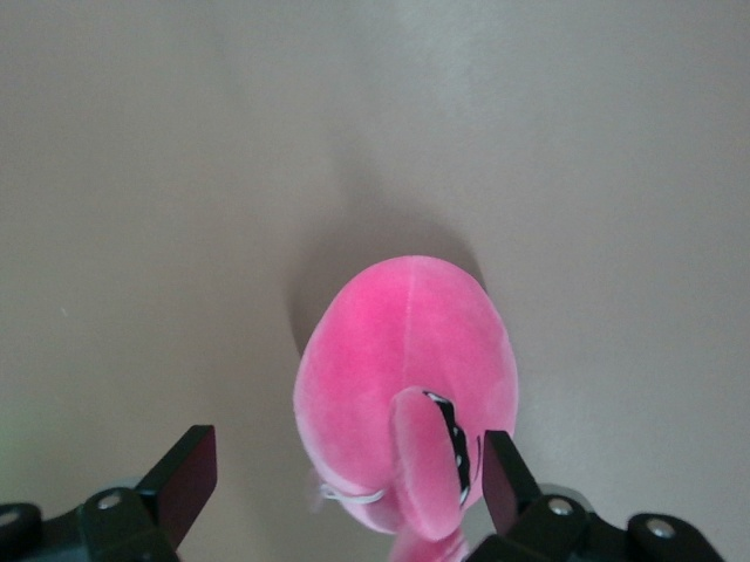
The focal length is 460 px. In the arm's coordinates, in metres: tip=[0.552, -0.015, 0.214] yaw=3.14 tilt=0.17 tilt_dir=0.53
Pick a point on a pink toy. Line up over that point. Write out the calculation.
Pink toy: at (407, 374)
Where the gripper would land: (377, 384)
Error right in the picture ~ 0.015 m
Error up in the picture ~ 0.006 m
Picture right, in the arm's axes = (cos(yaw), sin(yaw)) = (cos(3.14), sin(3.14)) = (-1.000, 0.002)
Picture up, in the arm's axes = (-sin(yaw), cos(yaw)) = (-0.002, -1.000)
Move = error right * picture right + error up * picture up = 0.015 * (-1.000, 0.002) + 0.006 * (-0.002, -1.000) = (-0.015, -0.006) m
New position = tip + move = (0.552, -0.015) + (-0.015, -0.006) = (0.537, -0.021) m
Distance to move = sqrt((-0.015)**2 + (-0.006)**2) = 0.016 m
Lined up to begin with (within 0.02 m)? 0.016 < 0.02, so yes
